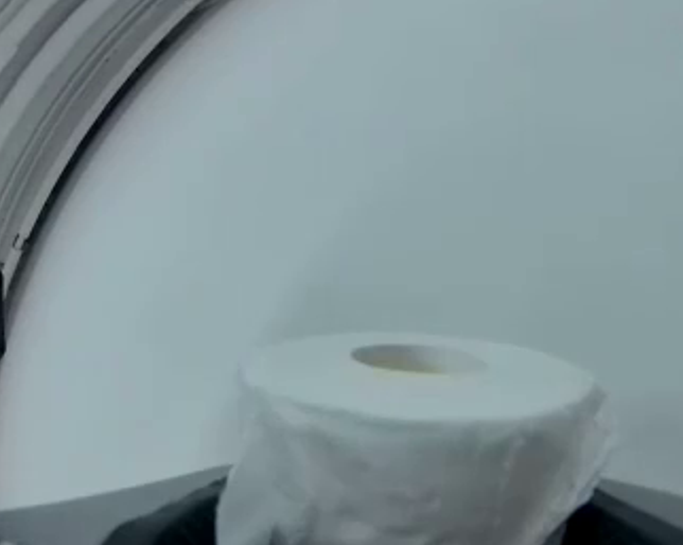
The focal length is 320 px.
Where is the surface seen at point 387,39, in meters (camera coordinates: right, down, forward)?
(0.058, -0.381, 0.469)

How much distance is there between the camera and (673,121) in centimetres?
20.8

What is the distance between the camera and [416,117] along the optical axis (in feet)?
1.176

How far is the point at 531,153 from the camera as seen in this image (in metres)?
0.270

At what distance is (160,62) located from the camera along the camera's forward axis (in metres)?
1.203

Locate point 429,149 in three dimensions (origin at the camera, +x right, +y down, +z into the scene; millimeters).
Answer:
(90, -135, 329)

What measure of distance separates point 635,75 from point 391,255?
1.169 feet

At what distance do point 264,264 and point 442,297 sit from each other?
0.212 metres

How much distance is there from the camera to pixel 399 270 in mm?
288

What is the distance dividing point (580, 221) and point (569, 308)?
0.080 meters

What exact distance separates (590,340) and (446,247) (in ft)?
0.472

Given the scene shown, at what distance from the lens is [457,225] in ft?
0.911

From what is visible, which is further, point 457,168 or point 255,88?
point 255,88

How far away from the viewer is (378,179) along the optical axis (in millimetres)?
344

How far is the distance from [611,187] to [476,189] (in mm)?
125

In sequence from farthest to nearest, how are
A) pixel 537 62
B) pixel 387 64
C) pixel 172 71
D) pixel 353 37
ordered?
pixel 172 71 → pixel 353 37 → pixel 387 64 → pixel 537 62

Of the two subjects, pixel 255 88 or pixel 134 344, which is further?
pixel 255 88

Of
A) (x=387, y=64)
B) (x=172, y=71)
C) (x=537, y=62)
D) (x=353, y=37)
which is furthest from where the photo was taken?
(x=172, y=71)

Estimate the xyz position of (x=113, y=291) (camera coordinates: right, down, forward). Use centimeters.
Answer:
(-43.2, 2.5, 56.5)

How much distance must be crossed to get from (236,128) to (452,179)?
1.385ft

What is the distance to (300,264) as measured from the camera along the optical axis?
34.8 cm

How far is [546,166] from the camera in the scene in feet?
0.844

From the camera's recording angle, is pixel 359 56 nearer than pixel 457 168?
No
